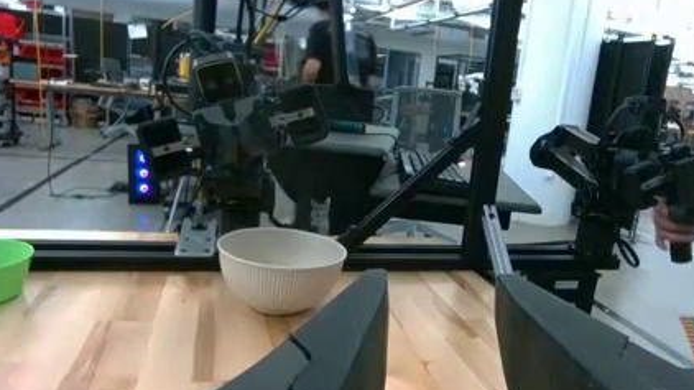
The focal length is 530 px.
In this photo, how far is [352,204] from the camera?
3.827 feet

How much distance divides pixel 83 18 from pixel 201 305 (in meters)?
4.484

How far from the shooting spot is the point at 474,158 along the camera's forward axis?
2.733 ft

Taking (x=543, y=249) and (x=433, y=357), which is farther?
(x=543, y=249)

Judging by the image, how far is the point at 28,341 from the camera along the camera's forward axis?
0.532 metres

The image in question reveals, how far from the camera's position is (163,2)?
4.446 metres

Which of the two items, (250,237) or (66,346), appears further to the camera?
(250,237)

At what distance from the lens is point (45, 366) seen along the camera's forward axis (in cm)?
49.2

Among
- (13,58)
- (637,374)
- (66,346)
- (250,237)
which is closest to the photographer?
(637,374)

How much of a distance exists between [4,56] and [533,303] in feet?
17.054

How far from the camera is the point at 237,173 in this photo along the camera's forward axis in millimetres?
717

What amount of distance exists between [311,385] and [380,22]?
4.712 m

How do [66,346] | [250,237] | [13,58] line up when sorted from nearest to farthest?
[66,346]
[250,237]
[13,58]

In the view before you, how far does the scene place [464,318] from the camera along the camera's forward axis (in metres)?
0.661

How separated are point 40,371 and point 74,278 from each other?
0.711ft

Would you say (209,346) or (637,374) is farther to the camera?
(209,346)

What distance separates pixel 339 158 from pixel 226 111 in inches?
24.17

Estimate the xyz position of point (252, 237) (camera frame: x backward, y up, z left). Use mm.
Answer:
(-703, -56, 120)

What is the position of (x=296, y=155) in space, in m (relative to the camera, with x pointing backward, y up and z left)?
(-1.167, 0.085, 0.105)

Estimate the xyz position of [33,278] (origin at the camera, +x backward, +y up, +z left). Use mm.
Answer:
(-676, -102, 378)

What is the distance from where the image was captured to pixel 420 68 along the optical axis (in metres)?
4.528

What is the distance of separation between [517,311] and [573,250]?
912 millimetres

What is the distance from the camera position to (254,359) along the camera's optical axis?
52.8 centimetres
